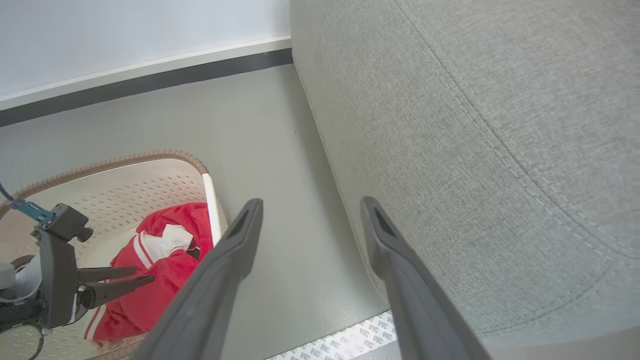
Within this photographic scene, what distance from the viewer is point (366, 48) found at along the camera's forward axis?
209mm

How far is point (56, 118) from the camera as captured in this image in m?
0.53

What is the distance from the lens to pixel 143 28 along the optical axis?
0.45 meters

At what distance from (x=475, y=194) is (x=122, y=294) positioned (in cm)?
35.7

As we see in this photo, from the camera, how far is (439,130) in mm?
160

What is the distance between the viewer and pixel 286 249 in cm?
42.2

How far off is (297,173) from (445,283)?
351 millimetres

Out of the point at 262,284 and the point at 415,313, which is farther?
the point at 262,284

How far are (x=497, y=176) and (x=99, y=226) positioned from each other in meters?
0.54

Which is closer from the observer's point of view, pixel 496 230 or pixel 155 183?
pixel 496 230

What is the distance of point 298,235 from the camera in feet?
1.41

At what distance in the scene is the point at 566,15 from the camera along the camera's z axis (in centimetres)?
13.8

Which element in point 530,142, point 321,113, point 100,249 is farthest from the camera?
point 100,249

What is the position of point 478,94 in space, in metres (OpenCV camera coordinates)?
(0.096, -0.065, 0.146)

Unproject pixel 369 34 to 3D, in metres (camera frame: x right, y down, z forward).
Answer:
(0.041, -0.143, 0.206)

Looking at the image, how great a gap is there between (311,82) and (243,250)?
34.0cm

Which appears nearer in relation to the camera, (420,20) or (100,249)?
(420,20)

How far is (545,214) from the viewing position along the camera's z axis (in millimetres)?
126

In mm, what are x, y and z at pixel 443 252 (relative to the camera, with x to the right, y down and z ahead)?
(86, 37, 171)

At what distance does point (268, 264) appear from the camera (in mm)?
414

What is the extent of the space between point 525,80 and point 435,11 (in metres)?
0.08

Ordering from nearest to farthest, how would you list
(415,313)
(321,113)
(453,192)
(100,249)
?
(415,313) → (453,192) → (321,113) → (100,249)

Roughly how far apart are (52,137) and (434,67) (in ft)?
2.55
